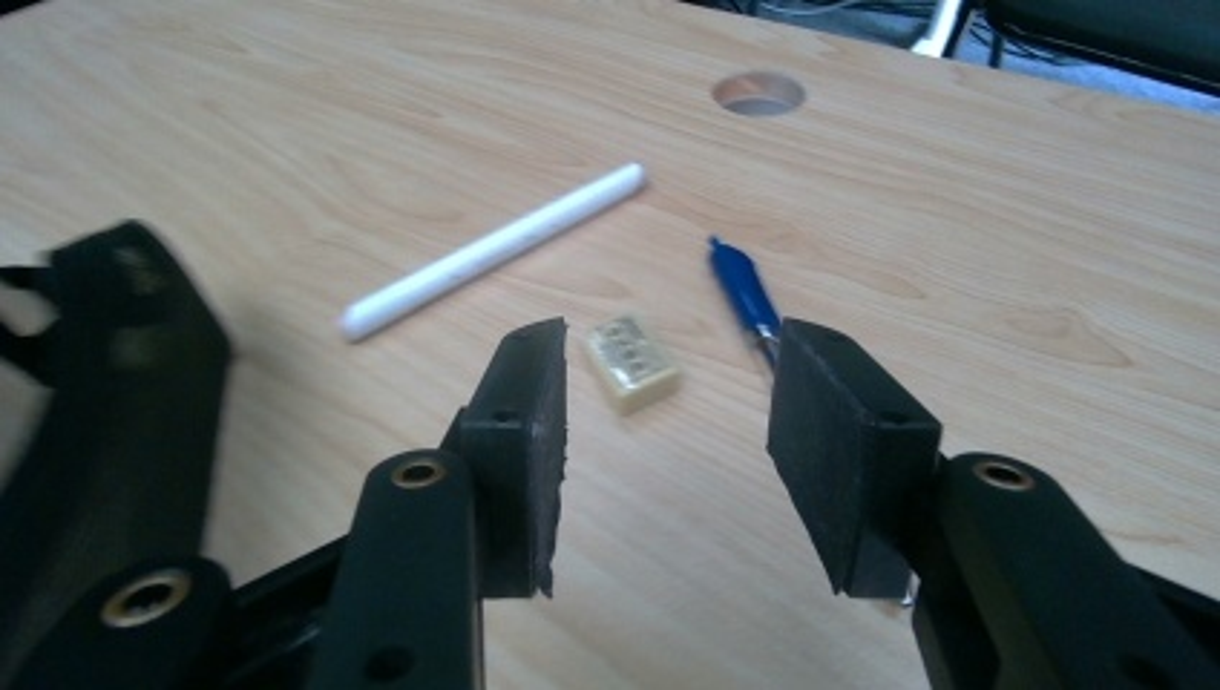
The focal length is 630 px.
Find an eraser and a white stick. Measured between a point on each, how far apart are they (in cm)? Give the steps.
Eraser: pixel (634, 363), depth ≈ 20.7 cm
White stick: pixel (496, 251), depth ≈ 25.4 cm
Gap in the image plane ≈ 7.0 cm
Depth gap = 25.4 - 20.7 = 4.7 cm
Straight-line distance = √(gap in the image plane² + depth gap²) = √(7.0² + 4.7²) = 8.4 cm
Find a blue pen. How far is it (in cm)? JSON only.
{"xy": [746, 288], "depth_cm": 22.9}
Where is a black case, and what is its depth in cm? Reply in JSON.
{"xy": [102, 432], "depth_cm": 14.1}
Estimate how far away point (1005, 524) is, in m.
0.061
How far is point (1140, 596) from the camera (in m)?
0.053
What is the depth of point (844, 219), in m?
0.265
